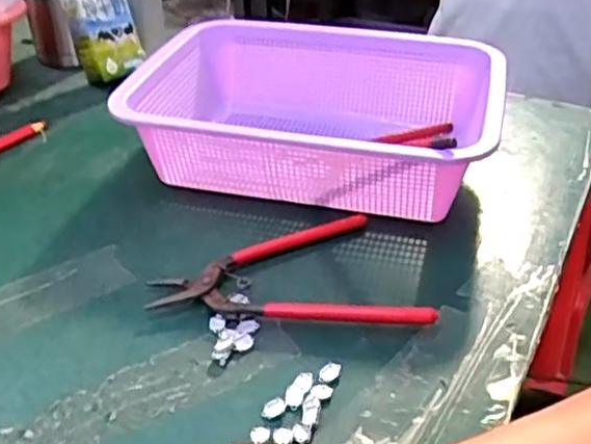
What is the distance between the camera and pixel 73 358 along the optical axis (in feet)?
1.273

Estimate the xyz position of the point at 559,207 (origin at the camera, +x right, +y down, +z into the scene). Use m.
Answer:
(0.190, -0.011, 0.498)

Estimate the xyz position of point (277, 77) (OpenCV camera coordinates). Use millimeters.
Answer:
(-15, -124, 596)

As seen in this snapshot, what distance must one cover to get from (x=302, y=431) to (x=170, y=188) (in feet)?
0.761

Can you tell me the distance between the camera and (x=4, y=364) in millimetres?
386

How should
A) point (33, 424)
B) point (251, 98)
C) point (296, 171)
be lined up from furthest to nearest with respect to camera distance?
point (251, 98), point (296, 171), point (33, 424)

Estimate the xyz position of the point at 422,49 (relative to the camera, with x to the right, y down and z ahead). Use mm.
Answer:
(102, -138, 553)

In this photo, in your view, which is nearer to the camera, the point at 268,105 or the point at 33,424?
the point at 33,424

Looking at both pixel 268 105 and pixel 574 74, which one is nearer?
pixel 268 105

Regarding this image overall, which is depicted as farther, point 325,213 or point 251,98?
point 251,98

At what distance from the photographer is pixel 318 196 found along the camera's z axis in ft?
1.563

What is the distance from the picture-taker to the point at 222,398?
36.2cm

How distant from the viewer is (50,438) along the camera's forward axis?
346 millimetres

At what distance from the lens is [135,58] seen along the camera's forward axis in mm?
645

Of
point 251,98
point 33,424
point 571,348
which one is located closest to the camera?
point 33,424

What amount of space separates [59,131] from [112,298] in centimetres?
22.0

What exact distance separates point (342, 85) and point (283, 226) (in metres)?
0.167

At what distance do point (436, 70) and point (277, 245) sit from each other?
220mm

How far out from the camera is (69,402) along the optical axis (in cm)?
36.3

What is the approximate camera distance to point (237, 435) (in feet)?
1.126

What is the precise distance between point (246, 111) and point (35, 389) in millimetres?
316

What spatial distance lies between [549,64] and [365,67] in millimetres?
513

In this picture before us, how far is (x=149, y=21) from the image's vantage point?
67.7 cm
